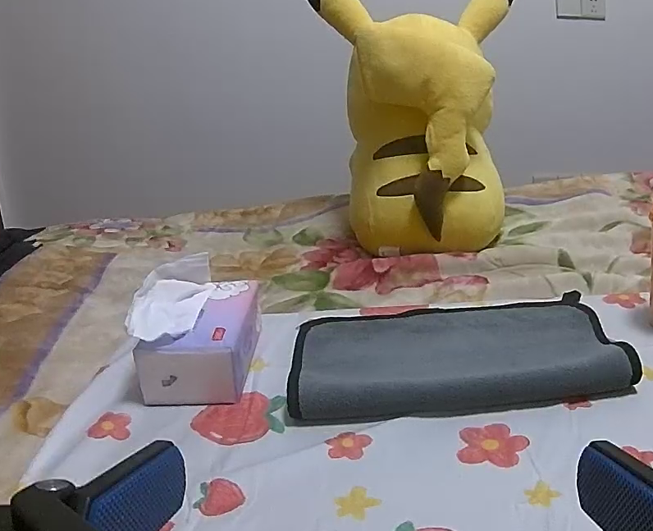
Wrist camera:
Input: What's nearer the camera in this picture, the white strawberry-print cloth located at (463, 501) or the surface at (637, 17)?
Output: The white strawberry-print cloth located at (463, 501) is the nearer one.
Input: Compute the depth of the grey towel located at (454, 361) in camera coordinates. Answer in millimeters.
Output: Approximately 518 mm.
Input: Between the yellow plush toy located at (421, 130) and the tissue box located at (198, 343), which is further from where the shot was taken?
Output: The yellow plush toy is deeper.
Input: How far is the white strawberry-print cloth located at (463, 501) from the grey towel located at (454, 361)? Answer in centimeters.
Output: Looks like 16.6 cm.
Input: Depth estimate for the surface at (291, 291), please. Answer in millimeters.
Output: About 795 mm from the camera.
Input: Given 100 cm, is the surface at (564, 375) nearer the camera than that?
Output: Yes.
